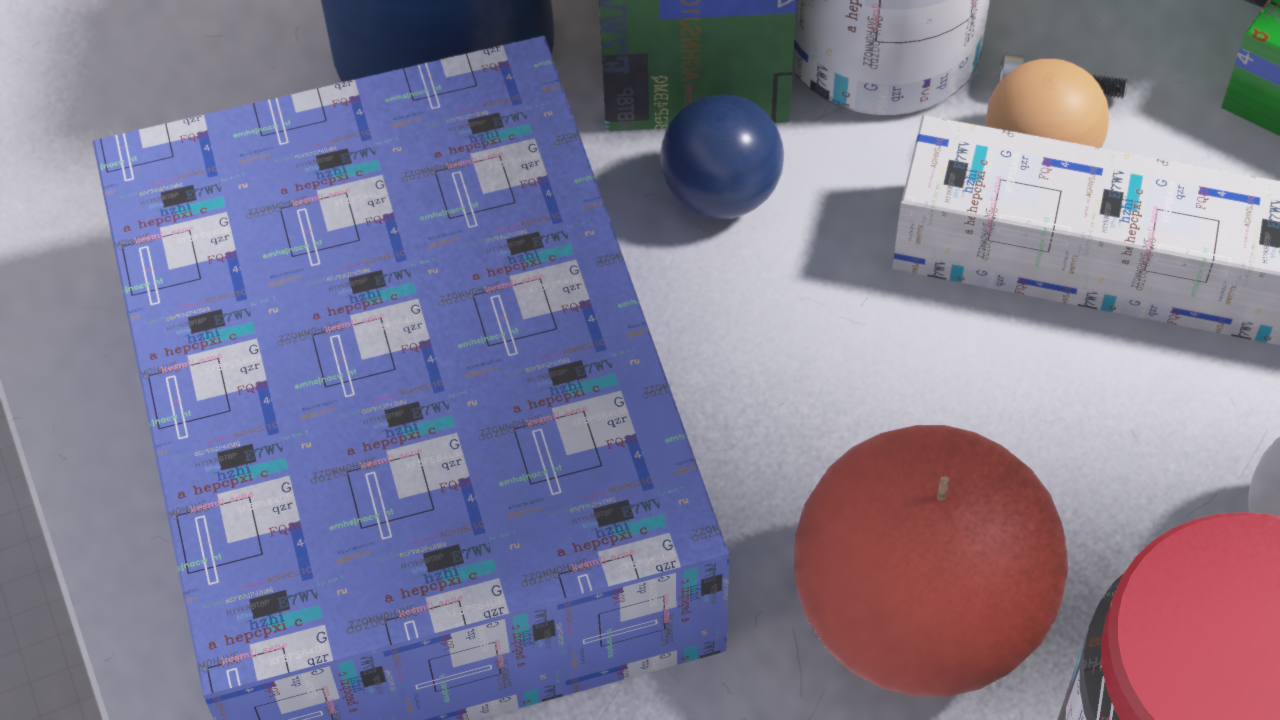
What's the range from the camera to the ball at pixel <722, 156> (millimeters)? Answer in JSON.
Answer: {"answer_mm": 751}
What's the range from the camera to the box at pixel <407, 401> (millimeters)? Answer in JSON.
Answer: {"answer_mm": 667}
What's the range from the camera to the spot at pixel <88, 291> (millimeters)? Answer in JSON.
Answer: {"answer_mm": 772}
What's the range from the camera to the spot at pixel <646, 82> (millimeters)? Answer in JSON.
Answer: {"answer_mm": 784}
